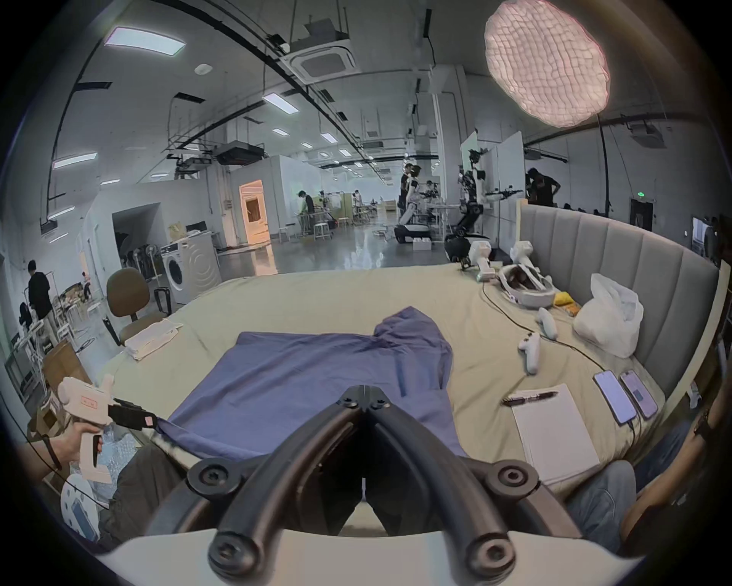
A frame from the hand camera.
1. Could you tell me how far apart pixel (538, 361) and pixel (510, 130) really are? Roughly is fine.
approximately 893 cm
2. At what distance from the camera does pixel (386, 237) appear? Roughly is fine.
approximately 488 cm
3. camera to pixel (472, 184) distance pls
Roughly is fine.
approximately 227 cm
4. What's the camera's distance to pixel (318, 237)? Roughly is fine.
approximately 597 cm
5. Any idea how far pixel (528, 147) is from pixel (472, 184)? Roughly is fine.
approximately 780 cm
